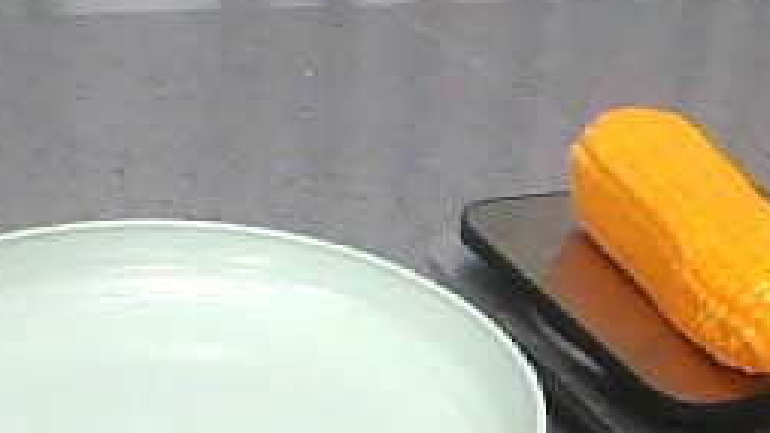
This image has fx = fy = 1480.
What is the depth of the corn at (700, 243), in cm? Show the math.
True size: about 4.6 cm
Opposite edges: (645, 295), (756, 192)
Size in pixels = sqrt((756 - 645)^2 + (295 - 192)^2) = 151 px
Depth = focal length * true size / size in pixels = 1480 * 4.6 / 151 = 45.1 cm
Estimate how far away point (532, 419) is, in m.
0.416
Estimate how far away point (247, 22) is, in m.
0.777
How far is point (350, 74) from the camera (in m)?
0.730
